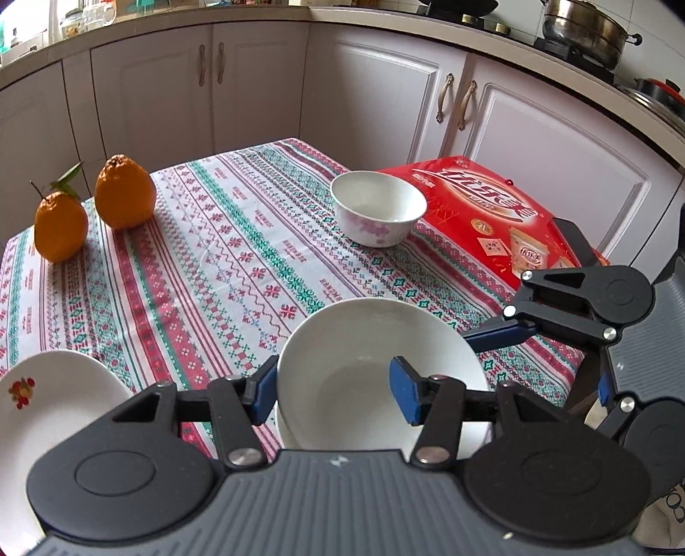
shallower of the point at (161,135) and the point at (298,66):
The point at (161,135).
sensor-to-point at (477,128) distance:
0.685 m.
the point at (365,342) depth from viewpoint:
0.182 m.
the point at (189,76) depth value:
0.746 m.
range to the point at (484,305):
0.322 m.
